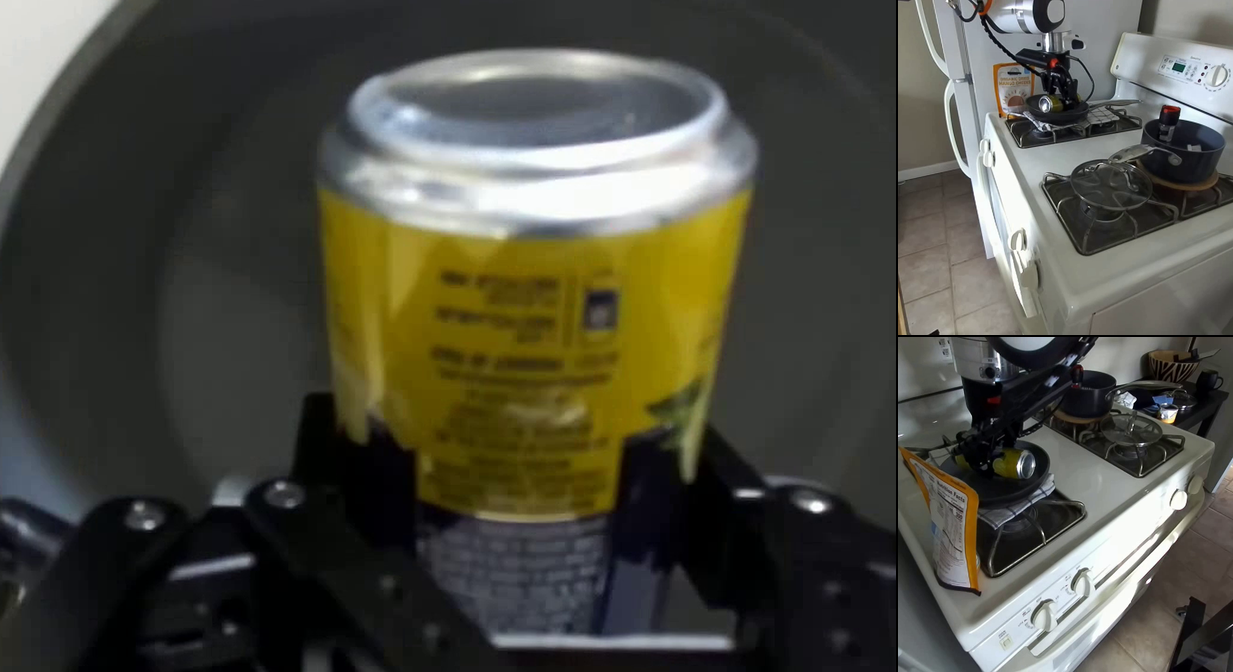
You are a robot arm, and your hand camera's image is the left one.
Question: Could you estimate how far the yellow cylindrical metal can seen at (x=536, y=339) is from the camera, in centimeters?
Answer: Depth: 11.7 centimeters.

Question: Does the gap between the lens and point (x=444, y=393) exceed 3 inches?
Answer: yep

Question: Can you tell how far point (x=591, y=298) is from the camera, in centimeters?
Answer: Approximately 11.6 centimeters.

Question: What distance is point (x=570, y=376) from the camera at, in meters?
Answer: Depth: 0.120 meters.

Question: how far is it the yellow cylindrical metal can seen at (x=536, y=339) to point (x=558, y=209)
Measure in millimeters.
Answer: Somewhere around 17 millimeters.

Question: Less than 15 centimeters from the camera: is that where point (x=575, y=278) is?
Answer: yep

